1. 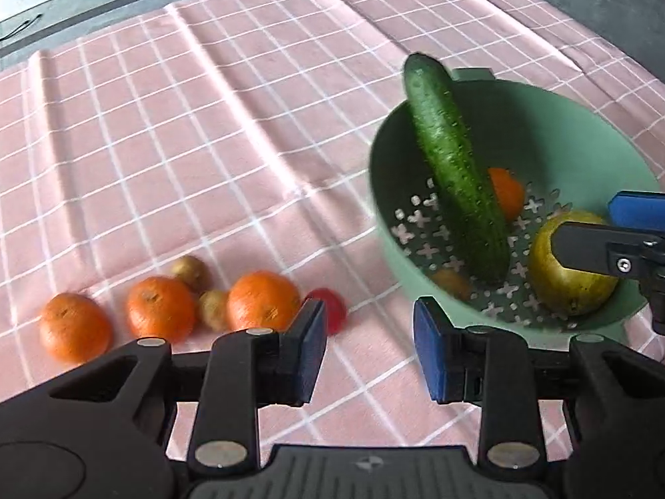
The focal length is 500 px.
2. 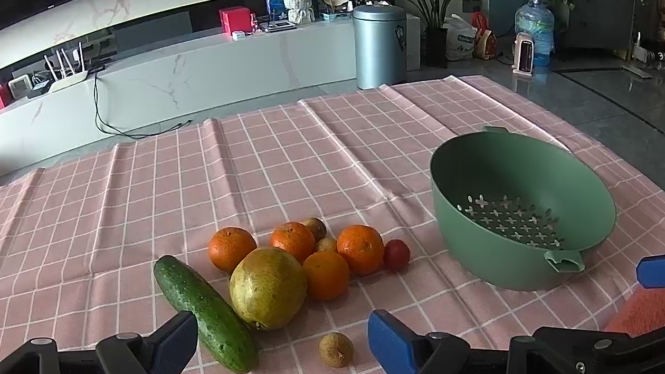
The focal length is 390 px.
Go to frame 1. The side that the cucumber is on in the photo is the right.
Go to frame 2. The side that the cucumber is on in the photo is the left.
